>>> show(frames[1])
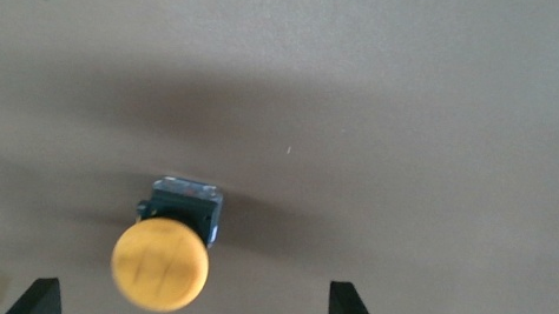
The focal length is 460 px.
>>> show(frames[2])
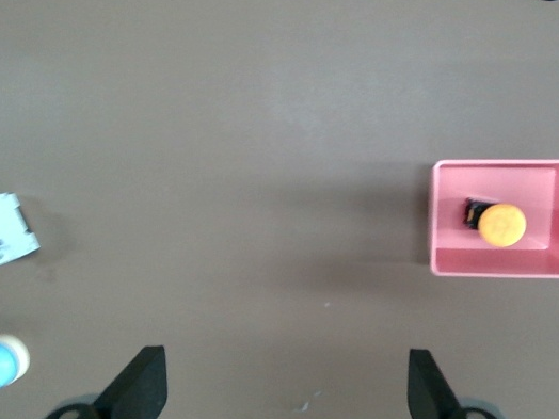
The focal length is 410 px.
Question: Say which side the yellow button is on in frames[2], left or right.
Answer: right

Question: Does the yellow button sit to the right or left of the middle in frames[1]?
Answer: left

